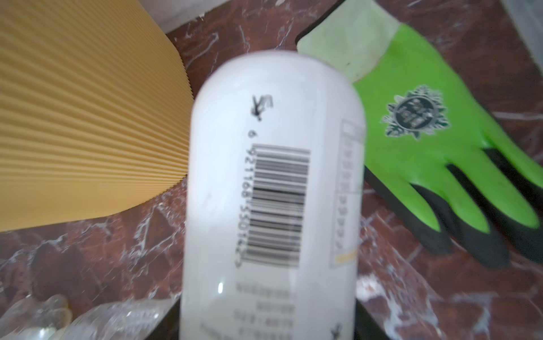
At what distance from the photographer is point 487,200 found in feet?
0.435

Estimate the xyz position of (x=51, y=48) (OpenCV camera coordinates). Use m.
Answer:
(-0.103, -0.056, 0.092)

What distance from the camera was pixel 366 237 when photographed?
16.8 cm

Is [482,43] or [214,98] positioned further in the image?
[482,43]

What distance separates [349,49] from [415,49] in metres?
0.052

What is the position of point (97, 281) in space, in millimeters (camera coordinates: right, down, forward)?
(-207, 128, 237)

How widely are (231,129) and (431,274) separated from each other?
0.196 m

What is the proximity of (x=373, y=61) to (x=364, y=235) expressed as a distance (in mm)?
146

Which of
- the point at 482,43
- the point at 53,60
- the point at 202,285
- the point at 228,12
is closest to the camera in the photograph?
the point at 202,285

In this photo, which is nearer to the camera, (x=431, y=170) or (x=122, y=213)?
(x=431, y=170)

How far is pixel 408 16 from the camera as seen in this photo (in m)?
0.183

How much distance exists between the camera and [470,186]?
5.43 inches

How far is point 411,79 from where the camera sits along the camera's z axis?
15.9 centimetres

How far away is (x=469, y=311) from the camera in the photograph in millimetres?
145

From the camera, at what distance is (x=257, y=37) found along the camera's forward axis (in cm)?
22.2

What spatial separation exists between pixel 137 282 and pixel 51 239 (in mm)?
162

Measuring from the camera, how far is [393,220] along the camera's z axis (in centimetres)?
16.5
